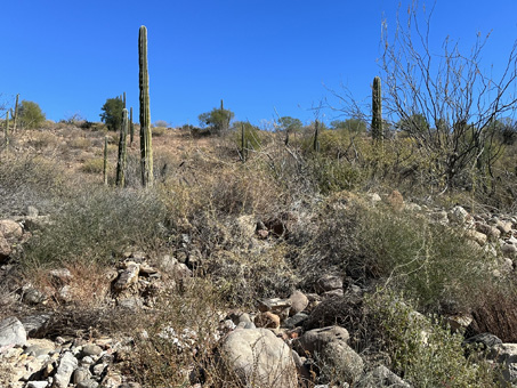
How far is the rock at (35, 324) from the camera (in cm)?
375.7
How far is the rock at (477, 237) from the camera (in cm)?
551.2
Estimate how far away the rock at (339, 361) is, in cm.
283.0
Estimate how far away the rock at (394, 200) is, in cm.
611.5
